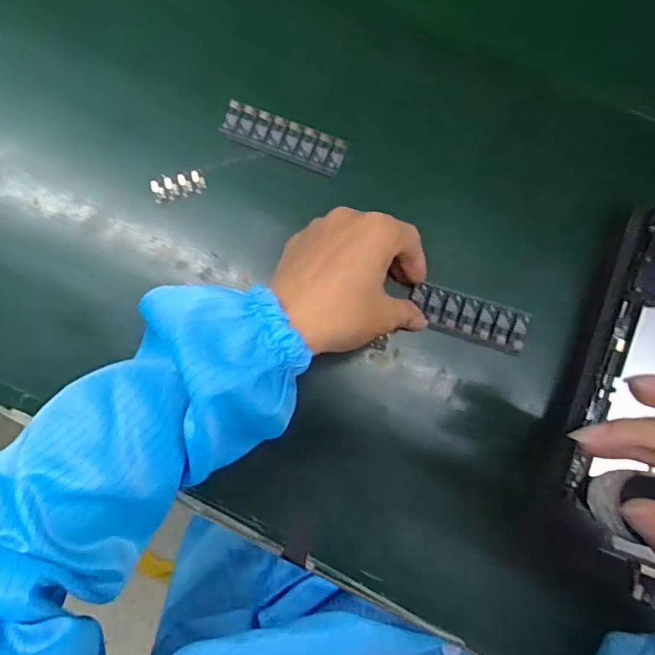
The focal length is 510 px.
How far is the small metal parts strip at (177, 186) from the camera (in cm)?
37.6
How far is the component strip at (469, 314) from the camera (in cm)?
35.0
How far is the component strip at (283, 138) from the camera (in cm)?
38.0
